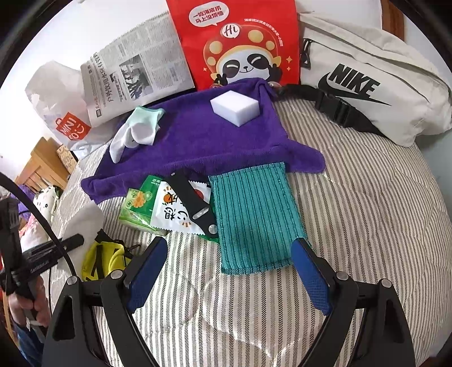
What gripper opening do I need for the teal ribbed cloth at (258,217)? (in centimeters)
8.5 cm
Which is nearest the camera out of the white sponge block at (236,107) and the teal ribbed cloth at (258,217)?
the teal ribbed cloth
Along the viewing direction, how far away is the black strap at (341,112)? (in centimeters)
23.1 cm
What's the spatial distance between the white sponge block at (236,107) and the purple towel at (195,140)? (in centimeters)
8.9 cm
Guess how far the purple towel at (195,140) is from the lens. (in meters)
0.283 m
